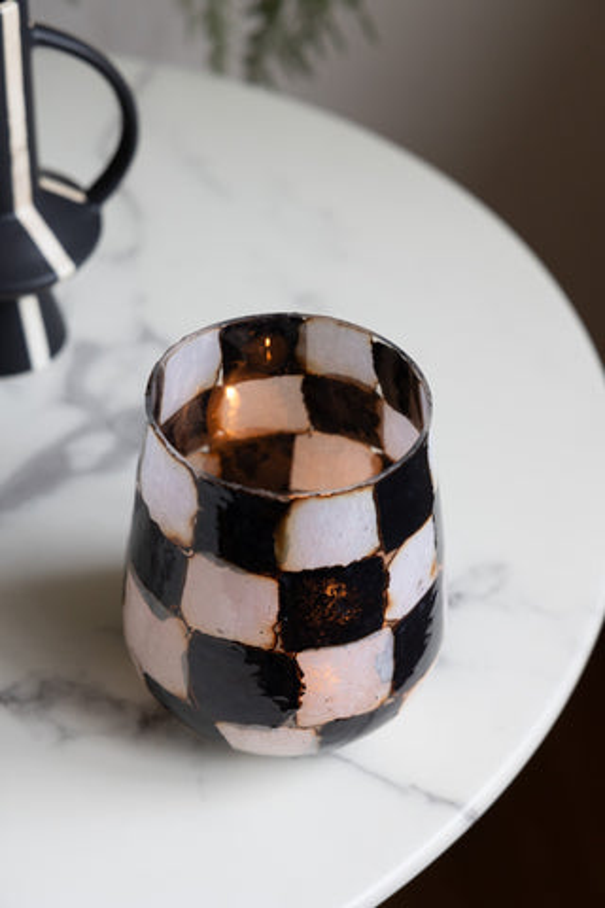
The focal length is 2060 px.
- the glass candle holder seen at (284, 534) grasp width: 10.2 centimetres.
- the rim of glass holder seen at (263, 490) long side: 9.4 centimetres.
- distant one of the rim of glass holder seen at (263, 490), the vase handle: The vase handle.
